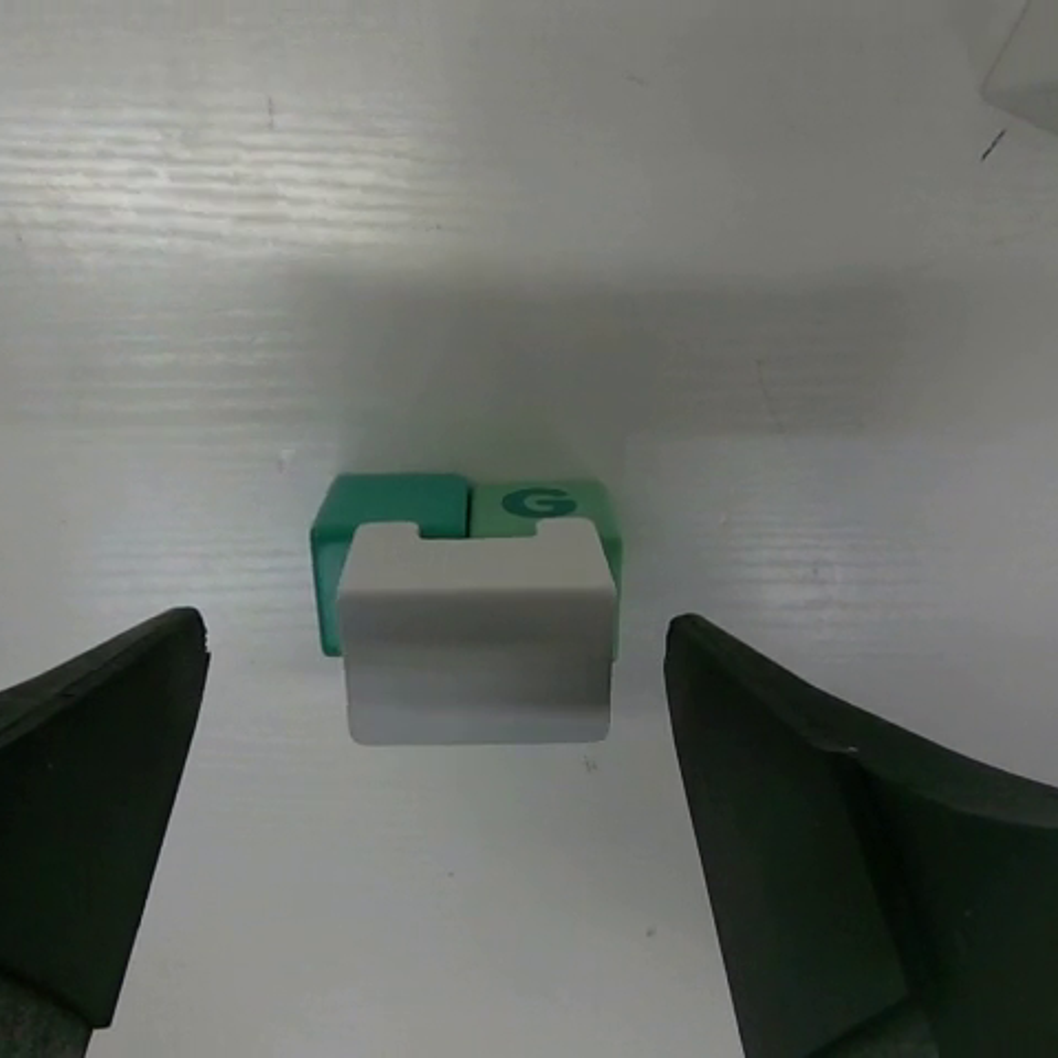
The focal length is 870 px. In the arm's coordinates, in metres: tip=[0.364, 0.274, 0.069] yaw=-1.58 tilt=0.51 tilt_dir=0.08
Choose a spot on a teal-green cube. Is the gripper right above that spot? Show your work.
Teal-green cube: at (433, 501)
Spot straight below the gripper: (430, 633)
Offset right in the picture ≈ -0.002 m
Offset up in the picture ≈ 0.012 m
Picture right, in the arm's axes = (cos(yaw), sin(yaw)) = (cos(-1.58), sin(-1.58)) = (-0.009, -1.000)
Picture up, in the arm's axes = (-sin(yaw), cos(yaw)) = (1.000, -0.009)
Move = offset right · picture right + offset up · picture up = -0.002 · (-0.009, -1.000) + 0.012 · (1.000, -0.009) = (0.012, 0.002) m
Target = tip + move = (0.364, 0.274) + (0.012, 0.002) = (0.376, 0.276) m
Distance to move = √(0.012² + 0.002²) = 0.012 m
Lined up (within 0.02 m)? 0.012 < 0.02, so yes
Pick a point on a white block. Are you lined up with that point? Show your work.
White block: at (477, 640)
Spot straight below the gripper: (430, 633)
Offset right in the picture ≈ 0.009 m
Offset up in the picture ≈ 0.004 m
Picture right, in the arm's axes = (cos(yaw), sin(yaw)) = (cos(-1.58), sin(-1.58)) = (-0.009, -1.000)
Picture up, in the arm's axes = (-sin(yaw), cos(yaw)) = (1.000, -0.009)
Move = offset right · picture right + offset up · picture up = 0.009 · (-0.009, -1.000) + 0.004 · (1.000, -0.009) = (0.004, -0.009) m
Target = tip + move = (0.364, 0.274) + (0.004, -0.009) = (0.368, 0.265) m
Distance to move = √(0.004² + (-0.009)²) = 0.010 m
Lined up (within 0.02 m)? 0.010 < 0.02, so yes
